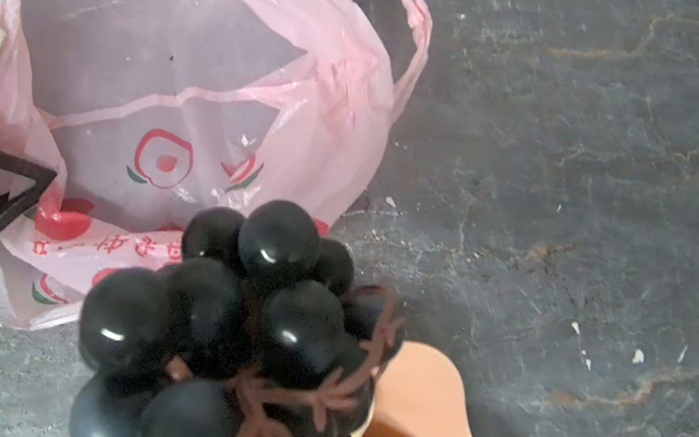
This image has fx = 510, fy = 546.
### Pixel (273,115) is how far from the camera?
0.416 m

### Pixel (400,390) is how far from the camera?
0.342 m

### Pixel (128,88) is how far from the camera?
0.404 m

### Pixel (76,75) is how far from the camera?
0.400 m

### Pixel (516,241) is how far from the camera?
0.422 m

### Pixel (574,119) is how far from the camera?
0.455 m

